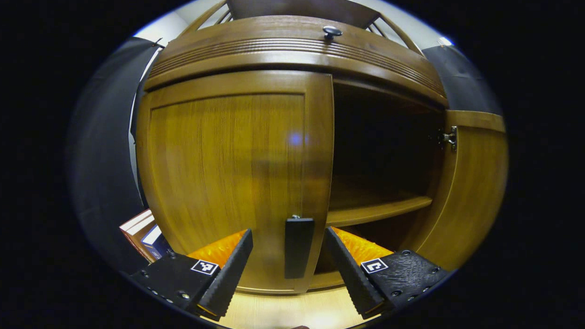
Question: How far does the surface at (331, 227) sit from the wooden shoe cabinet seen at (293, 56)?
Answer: 21.3 centimeters

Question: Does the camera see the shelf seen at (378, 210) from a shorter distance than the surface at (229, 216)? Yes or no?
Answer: No

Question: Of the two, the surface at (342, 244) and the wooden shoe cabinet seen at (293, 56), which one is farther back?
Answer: The wooden shoe cabinet seen at (293, 56)

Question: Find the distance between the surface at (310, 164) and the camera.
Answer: 16.1 centimeters

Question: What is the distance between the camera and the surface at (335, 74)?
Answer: 14.0 centimeters

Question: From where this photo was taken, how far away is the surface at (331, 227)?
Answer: 13.9 centimeters

